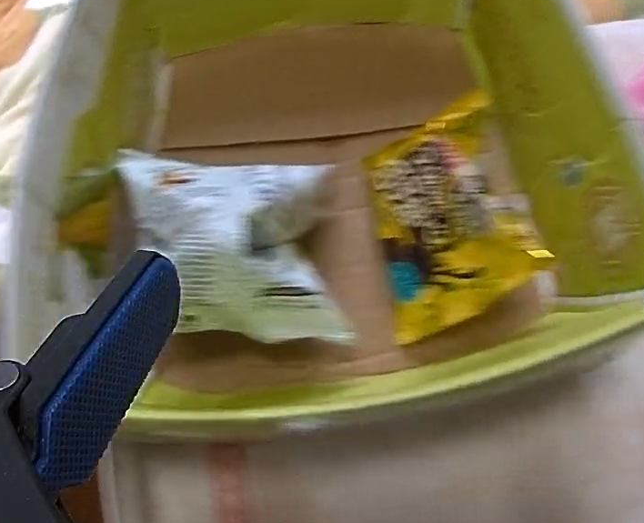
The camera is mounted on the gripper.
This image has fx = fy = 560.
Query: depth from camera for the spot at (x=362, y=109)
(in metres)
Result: The spot at (x=362, y=109) sits about 0.351 metres away.
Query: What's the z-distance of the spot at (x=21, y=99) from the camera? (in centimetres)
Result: The camera is 62.3 centimetres from the spot at (x=21, y=99).
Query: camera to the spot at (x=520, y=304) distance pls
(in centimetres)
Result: Somewhere near 28.9 centimetres.
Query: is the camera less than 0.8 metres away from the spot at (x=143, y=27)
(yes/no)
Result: Yes
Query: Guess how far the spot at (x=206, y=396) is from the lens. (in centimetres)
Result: 28.3 centimetres from the camera.
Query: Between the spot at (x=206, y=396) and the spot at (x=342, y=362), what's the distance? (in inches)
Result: 2.9 inches
